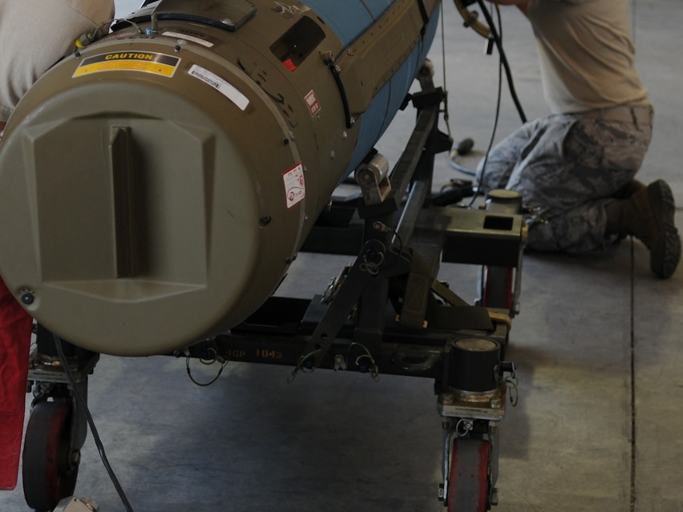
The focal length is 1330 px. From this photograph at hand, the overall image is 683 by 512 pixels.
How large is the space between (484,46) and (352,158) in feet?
15.7

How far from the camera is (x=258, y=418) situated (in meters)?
2.87

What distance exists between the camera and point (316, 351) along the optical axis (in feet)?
7.99

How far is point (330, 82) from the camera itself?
2.14 m

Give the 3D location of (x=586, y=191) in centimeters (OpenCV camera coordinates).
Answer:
(70, -19, 389)

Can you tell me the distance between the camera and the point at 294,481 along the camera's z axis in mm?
2619

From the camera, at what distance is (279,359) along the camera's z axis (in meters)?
2.46

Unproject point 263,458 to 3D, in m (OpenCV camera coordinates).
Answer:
(-0.16, 0.41, 2.70)

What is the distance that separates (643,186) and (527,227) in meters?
0.82

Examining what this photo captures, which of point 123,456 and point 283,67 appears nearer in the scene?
point 283,67

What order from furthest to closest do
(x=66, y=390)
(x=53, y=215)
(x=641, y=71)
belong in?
(x=641, y=71) > (x=66, y=390) > (x=53, y=215)

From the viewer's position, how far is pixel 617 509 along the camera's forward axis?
257 cm

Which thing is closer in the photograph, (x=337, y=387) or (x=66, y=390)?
(x=66, y=390)

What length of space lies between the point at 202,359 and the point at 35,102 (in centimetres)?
89

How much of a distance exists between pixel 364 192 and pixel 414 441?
64 centimetres

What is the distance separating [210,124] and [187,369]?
1287 millimetres

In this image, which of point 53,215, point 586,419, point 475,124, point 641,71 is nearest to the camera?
point 53,215

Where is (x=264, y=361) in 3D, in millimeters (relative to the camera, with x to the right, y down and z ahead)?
(-143, 194, 2453)

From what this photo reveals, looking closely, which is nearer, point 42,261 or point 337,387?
point 42,261

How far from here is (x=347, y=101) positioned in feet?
7.15

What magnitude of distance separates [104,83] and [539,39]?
2430 mm

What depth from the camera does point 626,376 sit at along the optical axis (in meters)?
3.17

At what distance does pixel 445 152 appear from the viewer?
5022mm
